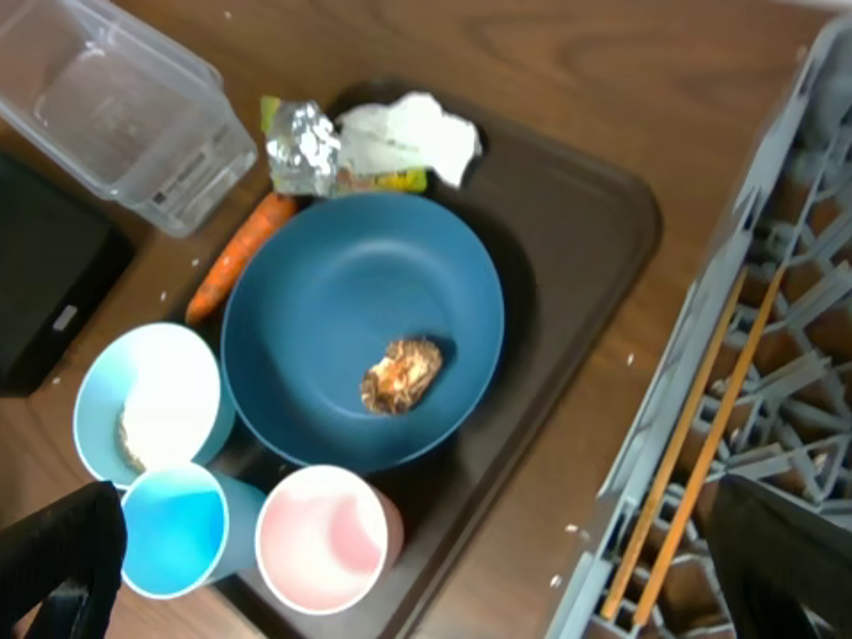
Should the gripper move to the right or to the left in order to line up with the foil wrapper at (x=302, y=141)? left
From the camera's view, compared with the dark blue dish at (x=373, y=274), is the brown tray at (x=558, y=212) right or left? right
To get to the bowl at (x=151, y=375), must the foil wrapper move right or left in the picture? left
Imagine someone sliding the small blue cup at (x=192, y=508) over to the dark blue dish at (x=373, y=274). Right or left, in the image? right
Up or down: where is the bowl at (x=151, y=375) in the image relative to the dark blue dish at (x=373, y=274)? down
